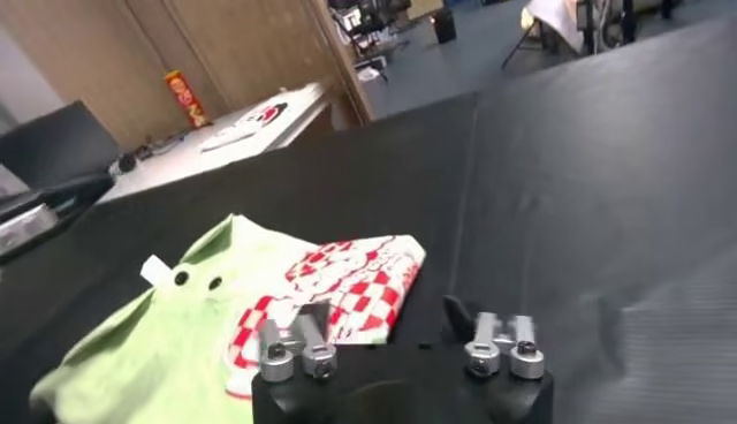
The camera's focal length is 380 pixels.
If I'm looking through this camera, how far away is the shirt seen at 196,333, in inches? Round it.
12 inches.
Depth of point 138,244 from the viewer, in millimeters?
599 millimeters.
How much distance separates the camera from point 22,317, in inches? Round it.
22 inches.
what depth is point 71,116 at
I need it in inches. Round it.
52 inches.
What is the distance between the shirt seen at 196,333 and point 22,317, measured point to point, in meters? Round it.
0.44 meters.
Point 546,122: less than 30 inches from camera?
Yes.
